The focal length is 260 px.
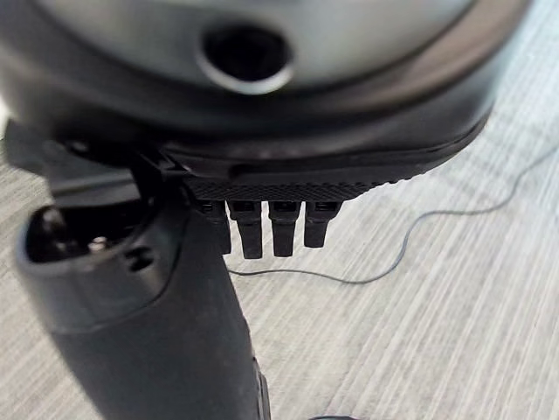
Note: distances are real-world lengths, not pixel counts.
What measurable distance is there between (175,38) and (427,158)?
2.76 inches

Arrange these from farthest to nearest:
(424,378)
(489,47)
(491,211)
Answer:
(491,211) > (424,378) > (489,47)

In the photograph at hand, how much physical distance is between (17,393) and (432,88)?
911 millimetres

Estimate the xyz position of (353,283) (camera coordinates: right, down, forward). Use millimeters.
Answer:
(192, 165, 670)

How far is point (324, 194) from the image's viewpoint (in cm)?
9.4

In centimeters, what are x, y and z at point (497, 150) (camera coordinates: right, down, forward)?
(72.3, -22.7, 86.4)

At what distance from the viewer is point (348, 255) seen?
27.65 inches

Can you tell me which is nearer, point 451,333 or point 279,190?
point 279,190

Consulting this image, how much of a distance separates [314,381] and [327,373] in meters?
0.033

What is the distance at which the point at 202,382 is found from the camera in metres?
0.056

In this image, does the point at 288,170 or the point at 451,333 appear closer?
the point at 288,170

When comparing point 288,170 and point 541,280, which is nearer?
point 288,170

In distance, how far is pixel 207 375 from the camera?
0.057 m

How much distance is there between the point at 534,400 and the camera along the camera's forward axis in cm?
55.1

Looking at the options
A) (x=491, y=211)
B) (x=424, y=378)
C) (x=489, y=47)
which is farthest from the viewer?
(x=491, y=211)

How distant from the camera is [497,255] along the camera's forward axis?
70.3cm

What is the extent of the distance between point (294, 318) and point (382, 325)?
207 mm

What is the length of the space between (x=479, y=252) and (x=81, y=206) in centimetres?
88.4

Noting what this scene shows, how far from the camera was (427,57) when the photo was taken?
2.47 inches

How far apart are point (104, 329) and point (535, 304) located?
0.921 meters

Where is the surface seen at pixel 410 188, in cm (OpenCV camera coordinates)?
(40.3, -9.3, 79.7)

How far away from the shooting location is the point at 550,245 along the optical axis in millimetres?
715

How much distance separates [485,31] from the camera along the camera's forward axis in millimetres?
62
